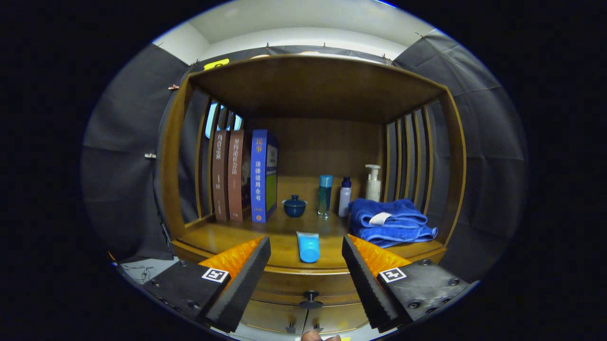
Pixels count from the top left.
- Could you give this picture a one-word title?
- Shelf
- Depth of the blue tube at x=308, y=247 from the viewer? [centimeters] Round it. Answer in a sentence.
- The camera is 21cm from the blue tube at x=308, y=247.
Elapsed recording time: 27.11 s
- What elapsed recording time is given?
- 27.11 s
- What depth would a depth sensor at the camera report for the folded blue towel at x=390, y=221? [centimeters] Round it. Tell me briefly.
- 25cm or so.
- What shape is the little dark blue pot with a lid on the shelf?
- Round, like a small bowl
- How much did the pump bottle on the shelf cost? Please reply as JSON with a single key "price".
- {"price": "can't tell from the photo"}
